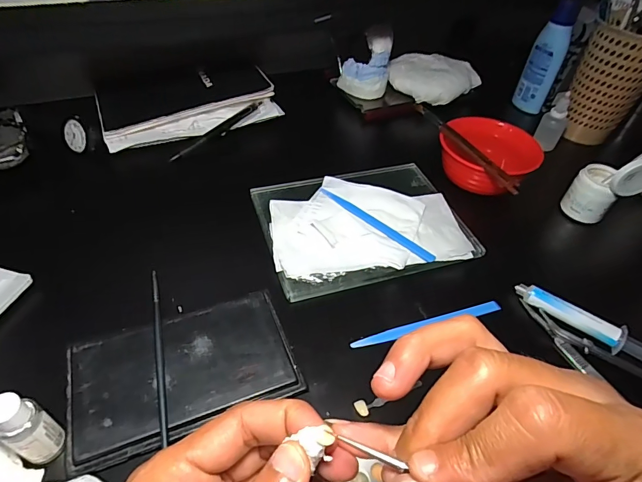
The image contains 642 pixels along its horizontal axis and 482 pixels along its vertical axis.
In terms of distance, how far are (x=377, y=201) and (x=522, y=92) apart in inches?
13.96

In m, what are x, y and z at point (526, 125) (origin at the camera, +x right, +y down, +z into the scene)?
(0.316, -0.177, 0.624)

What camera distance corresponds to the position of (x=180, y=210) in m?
0.482

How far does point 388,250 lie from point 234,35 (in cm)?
40.4

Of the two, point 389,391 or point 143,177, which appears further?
point 143,177

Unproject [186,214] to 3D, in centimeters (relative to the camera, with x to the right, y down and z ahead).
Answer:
(-15.9, -3.1, 48.2)

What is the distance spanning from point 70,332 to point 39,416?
19.0 centimetres

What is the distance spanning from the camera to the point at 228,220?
490 millimetres

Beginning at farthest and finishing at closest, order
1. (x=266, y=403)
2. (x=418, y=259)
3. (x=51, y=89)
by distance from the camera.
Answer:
1. (x=51, y=89)
2. (x=418, y=259)
3. (x=266, y=403)

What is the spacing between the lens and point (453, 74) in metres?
0.578

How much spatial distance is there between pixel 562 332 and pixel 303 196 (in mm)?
267

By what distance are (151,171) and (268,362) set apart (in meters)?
0.298

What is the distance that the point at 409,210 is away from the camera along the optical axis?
0.411 metres

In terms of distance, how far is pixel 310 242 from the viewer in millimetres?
377

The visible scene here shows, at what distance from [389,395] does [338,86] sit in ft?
1.741

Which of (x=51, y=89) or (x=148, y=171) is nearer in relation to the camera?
(x=148, y=171)

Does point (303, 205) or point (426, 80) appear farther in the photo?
point (426, 80)

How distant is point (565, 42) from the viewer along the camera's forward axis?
540 mm

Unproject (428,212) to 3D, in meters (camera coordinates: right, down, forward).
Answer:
(0.111, -0.029, 0.422)

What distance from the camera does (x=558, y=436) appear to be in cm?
11.6

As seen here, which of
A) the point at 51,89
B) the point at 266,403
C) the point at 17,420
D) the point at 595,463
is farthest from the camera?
the point at 51,89

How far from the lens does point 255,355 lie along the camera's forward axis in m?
0.297

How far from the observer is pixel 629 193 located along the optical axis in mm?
398
